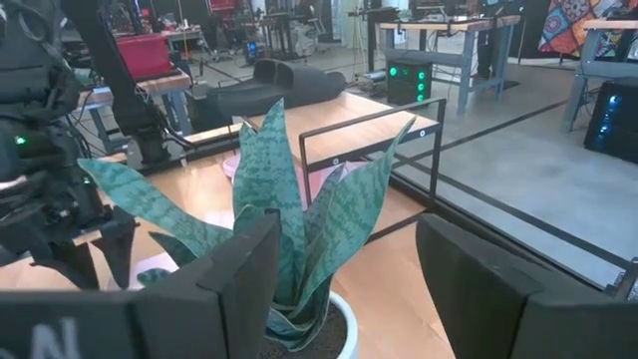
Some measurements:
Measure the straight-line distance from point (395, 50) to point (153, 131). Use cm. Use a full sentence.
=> From point (395, 50) to point (153, 131) it is 346.0 centimeters.
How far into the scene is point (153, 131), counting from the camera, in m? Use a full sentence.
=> Point (153, 131) appears at a camera distance of 0.704 meters.
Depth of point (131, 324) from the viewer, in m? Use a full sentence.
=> Point (131, 324) sits 0.035 meters from the camera.
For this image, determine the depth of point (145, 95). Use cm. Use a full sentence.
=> Seen from the camera, point (145, 95) lies at a depth of 66.1 centimeters.
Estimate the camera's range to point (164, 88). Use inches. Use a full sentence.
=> The depth of point (164, 88) is 66.5 inches.
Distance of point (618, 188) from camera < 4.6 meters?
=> Yes.
